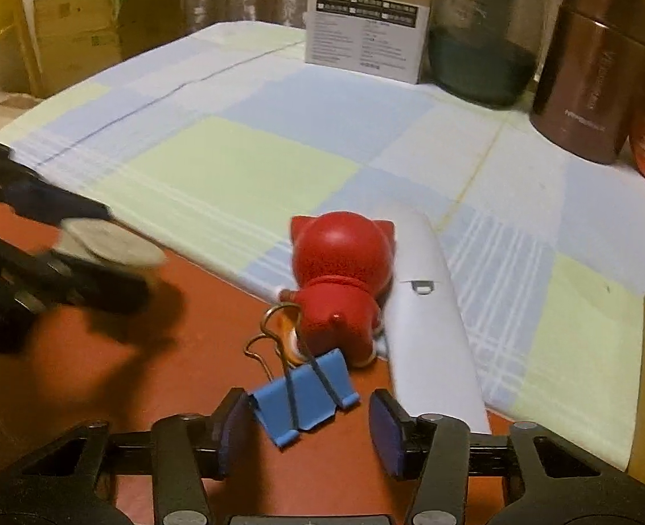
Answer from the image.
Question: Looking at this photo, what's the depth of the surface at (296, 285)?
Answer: 8.4 in

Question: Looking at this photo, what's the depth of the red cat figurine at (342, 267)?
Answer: 7.2 in

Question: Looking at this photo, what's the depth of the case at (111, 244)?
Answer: 6.5 in

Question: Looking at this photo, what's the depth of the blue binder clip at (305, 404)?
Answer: 6.2 in

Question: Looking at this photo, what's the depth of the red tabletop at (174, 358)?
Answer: 7.0 in

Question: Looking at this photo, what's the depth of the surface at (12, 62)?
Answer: 42.9 in

